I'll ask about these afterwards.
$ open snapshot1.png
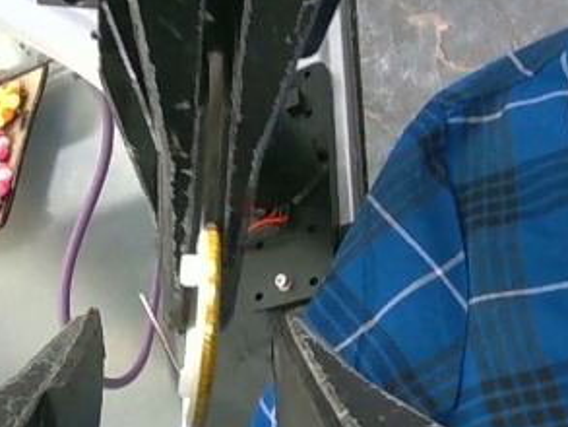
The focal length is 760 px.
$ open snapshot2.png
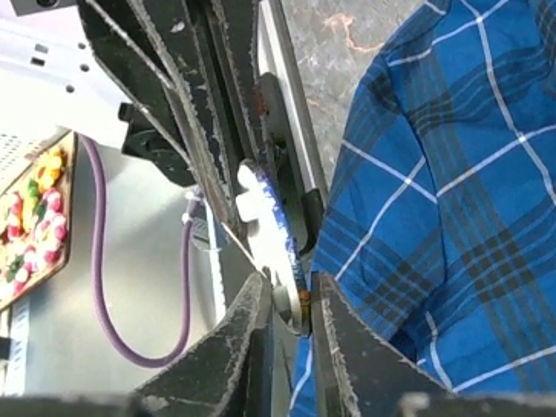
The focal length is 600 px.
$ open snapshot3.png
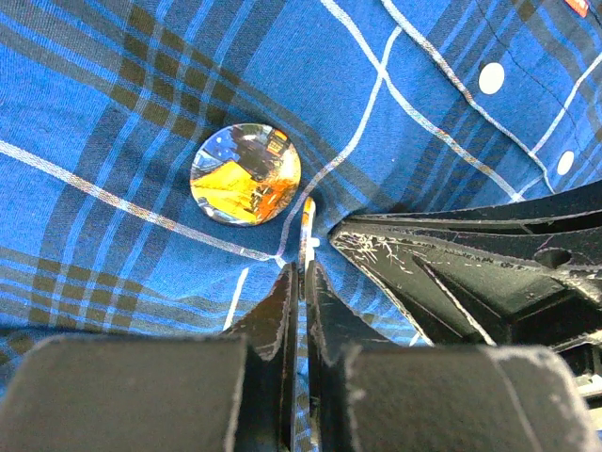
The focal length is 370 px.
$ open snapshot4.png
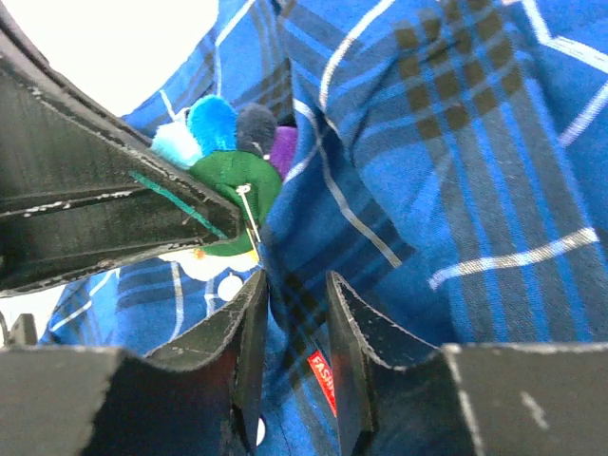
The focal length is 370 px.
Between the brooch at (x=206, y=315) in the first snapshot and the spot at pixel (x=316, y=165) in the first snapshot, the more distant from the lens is the spot at pixel (x=316, y=165) in the first snapshot.
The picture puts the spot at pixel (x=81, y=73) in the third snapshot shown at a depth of 10.7 centimeters.
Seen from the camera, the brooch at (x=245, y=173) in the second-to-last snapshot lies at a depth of 14.0 centimeters.
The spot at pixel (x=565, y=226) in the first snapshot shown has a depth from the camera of 41.7 centimeters.
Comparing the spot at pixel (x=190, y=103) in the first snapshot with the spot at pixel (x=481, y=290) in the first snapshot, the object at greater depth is the spot at pixel (x=481, y=290) in the first snapshot.
